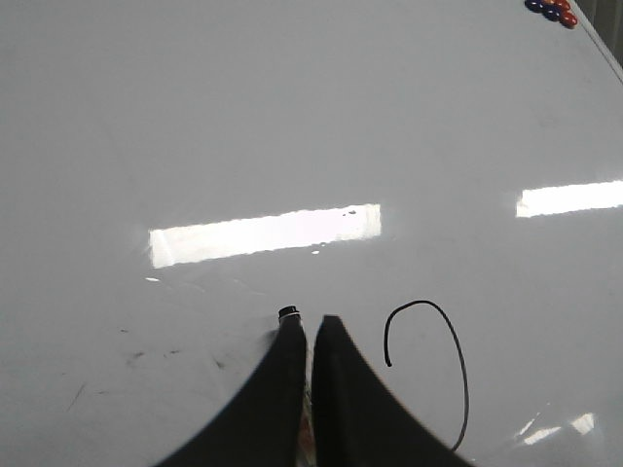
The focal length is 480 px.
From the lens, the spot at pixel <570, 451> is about 35.5 cm away.
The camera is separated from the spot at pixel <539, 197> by 47.9 cm.
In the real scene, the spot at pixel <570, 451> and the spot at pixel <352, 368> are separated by 35.5 cm, point to point.
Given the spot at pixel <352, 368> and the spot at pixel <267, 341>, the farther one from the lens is the spot at pixel <267, 341>.
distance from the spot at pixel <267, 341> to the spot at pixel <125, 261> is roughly 11.0 cm
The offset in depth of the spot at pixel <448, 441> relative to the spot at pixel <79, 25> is -7.4 cm.
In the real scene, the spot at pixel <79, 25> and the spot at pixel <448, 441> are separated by 43.3 cm, point to point.
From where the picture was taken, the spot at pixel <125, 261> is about 32.6 cm away.
